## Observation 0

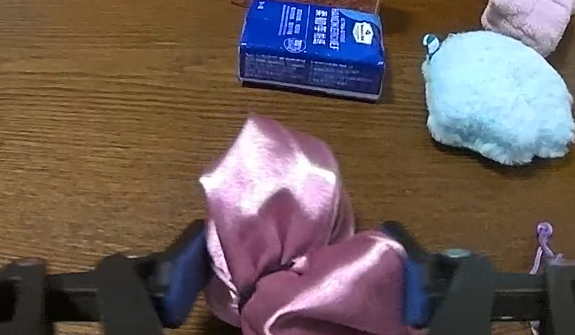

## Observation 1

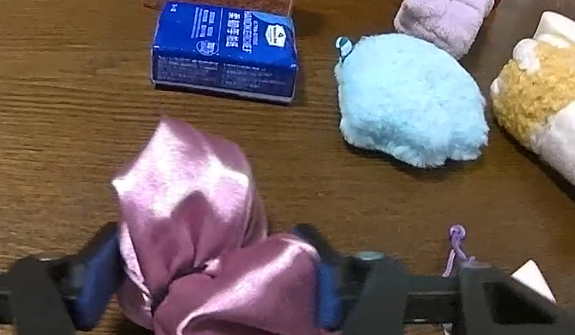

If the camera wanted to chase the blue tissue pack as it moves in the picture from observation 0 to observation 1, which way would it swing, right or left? Left
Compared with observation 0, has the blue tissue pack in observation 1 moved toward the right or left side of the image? Left
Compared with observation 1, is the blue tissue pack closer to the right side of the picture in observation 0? Yes
